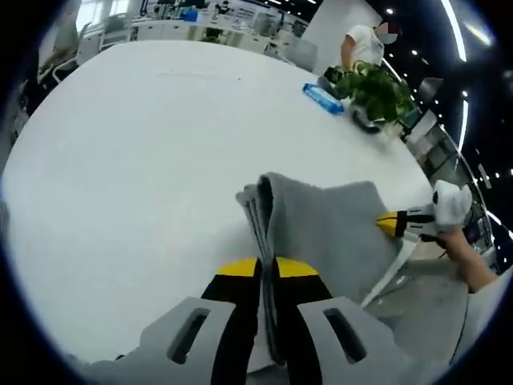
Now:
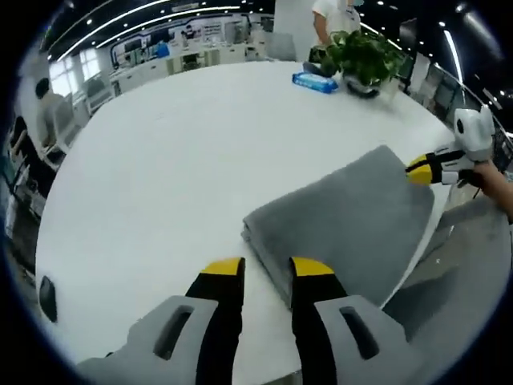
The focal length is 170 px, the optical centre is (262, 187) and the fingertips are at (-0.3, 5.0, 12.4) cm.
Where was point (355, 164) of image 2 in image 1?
[340, 190]
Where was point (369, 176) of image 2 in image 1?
[350, 207]
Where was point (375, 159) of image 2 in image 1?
[359, 192]
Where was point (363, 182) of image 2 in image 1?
[343, 210]
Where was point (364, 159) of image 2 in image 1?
[349, 188]
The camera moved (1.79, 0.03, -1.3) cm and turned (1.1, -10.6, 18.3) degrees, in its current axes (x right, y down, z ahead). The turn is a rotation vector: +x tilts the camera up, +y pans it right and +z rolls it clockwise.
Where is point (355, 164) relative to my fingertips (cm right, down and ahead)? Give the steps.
Match in image 1: (340, 190)
Lens distortion: too large to triangulate
Estimated depth ≈ 24.3 cm
Right of the camera ≈ 14.9 cm
Down from the camera ≈ -3.6 cm
Offset = (right, down, depth) - fingertips = (14.9, -3.6, 24.3) - (-0.3, 5.0, 12.4) = (15.2, -8.6, 11.9) cm
Between the fingers? no
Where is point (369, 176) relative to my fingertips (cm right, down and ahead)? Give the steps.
Match in image 1: (350, 207)
Lens distortion: too large to triangulate
Estimated depth ≈ 22.9 cm
Right of the camera ≈ 16.8 cm
Down from the camera ≈ -1.6 cm
Offset = (right, down, depth) - fingertips = (16.8, -1.6, 22.9) - (-0.3, 5.0, 12.4) = (17.1, -6.6, 10.5) cm
Between the fingers? no
